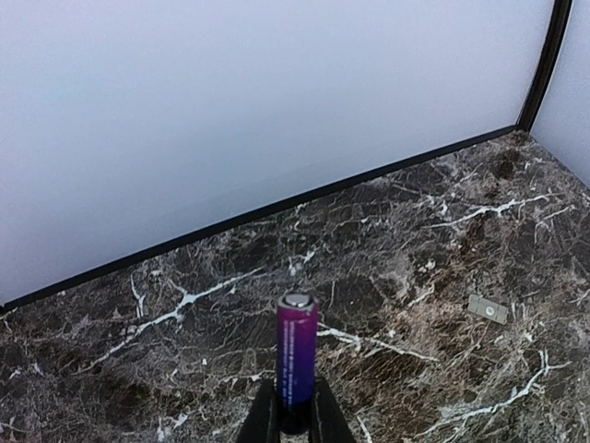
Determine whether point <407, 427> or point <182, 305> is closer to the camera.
Point <407, 427>
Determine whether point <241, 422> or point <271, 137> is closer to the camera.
Point <241, 422>
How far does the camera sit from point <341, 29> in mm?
About 324 millimeters
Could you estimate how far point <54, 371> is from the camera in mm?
About 307 millimeters
